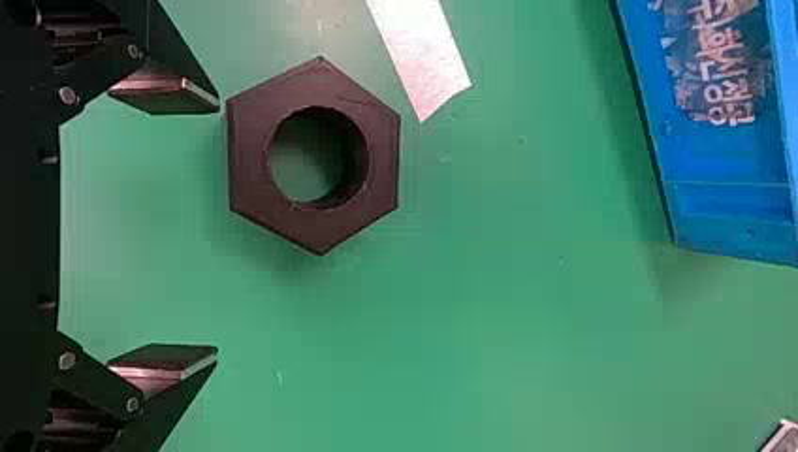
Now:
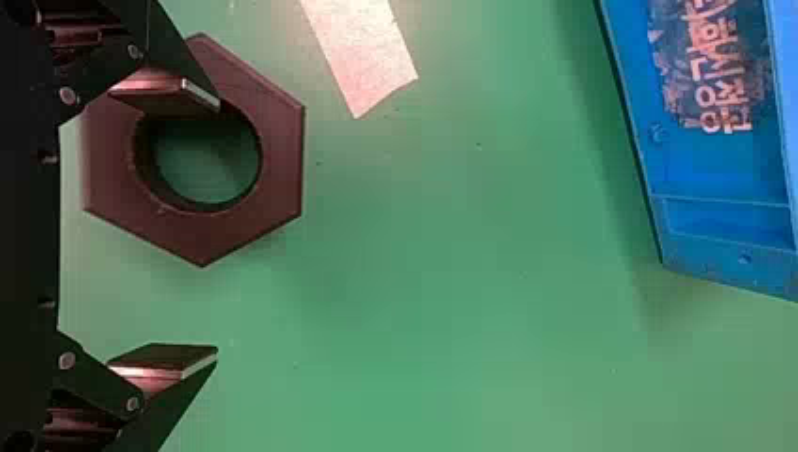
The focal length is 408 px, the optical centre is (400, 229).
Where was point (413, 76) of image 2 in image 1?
[467, 84]
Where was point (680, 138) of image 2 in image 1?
[690, 130]
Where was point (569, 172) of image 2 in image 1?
[595, 163]
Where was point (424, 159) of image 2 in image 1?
[477, 156]
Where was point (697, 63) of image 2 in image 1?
[706, 65]
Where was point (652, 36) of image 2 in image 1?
[665, 43]
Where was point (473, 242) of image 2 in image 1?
[517, 228]
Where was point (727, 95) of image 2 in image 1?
[732, 92]
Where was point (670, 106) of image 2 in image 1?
[681, 103]
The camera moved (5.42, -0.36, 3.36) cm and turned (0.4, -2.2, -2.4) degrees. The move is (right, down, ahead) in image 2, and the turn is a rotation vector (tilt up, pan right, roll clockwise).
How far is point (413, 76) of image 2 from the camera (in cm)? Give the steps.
In image 1: (467, 84)
Lens distortion: small
Corrected for the turn = (467, 84) rotated by (-0.4, 2.2, 2.4) degrees = (489, 89)
Disparity in x = 489 - 413 = 76 px
Pixels from centre = 489 - 400 = 89 px
Depth = (focal length * move right - pixels from centre * move ahead) / disparity = (408 * 5.42 - 89 * 3.36) / 76 = (2211.36 - 299.04) / 76 = 1912.32 / 76 = 25.2 cm
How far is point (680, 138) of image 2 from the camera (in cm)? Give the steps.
In image 1: (690, 130)
Lens distortion: small
Corrected for the turn = (690, 130) rotated by (-0.4, 2.2, 2.4) degrees = (718, 143)
Disparity in x = 718 - 680 = 38 px
Pixels from centre = 718 - 400 = 318 px
Depth = (focal length * move right - pixels from centre * move ahead) / disparity = (408 * 5.42 - 318 * 3.36) / 38 = (2211.36 - 1068.48) / 38 = 1142.88 / 38 = 30.1 cm
